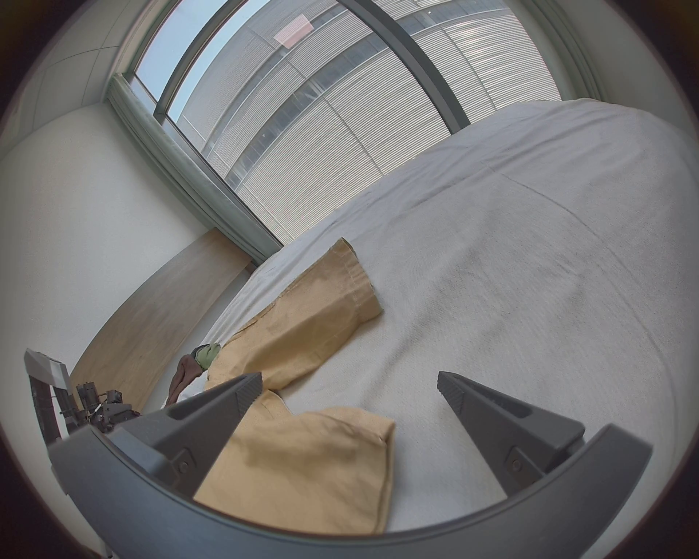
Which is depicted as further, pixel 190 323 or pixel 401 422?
pixel 190 323

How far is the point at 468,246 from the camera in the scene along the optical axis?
0.171 m

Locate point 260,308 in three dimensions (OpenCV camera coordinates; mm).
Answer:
(-262, 83, 517)

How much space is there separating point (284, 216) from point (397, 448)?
1583 millimetres

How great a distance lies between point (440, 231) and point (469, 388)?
0.679ft

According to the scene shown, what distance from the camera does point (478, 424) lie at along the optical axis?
50 mm

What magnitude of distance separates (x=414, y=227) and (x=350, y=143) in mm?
1095

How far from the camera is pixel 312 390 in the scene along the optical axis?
16.8 cm

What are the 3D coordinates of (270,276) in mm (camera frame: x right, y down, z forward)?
(-340, -17, 778)

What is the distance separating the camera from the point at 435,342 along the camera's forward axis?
0.126 metres

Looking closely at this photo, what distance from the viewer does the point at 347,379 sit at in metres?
0.153

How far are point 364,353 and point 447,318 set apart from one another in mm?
76

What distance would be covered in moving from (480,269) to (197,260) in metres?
1.458

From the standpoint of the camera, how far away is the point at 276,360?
0.205m

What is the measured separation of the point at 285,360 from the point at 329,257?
0.213m

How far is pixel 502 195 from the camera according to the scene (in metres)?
0.184

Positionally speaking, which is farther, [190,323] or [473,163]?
[190,323]

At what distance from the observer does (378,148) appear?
39.93 inches

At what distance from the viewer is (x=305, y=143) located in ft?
3.398

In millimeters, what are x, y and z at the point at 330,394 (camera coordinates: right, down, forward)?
(-17, 101, 151)

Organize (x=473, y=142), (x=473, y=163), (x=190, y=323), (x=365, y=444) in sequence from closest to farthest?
(x=365, y=444), (x=473, y=163), (x=473, y=142), (x=190, y=323)

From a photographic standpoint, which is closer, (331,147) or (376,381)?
(376,381)

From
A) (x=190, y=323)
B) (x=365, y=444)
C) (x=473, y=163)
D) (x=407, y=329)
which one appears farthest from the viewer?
(x=190, y=323)
